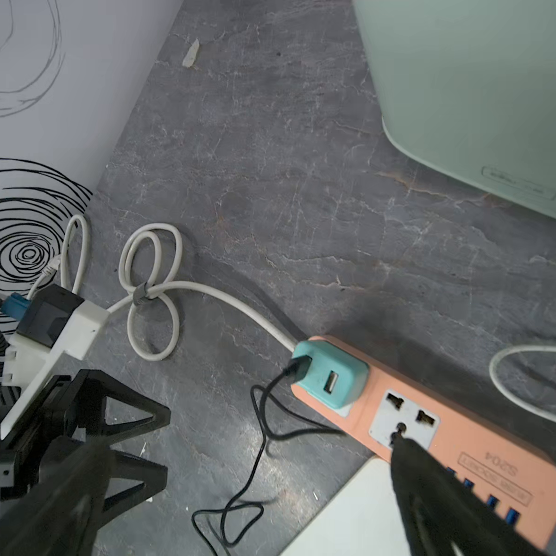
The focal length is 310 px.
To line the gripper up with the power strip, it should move 14.1 centimeters right and 8.0 centimeters down.
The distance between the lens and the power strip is 17.3 centimeters.
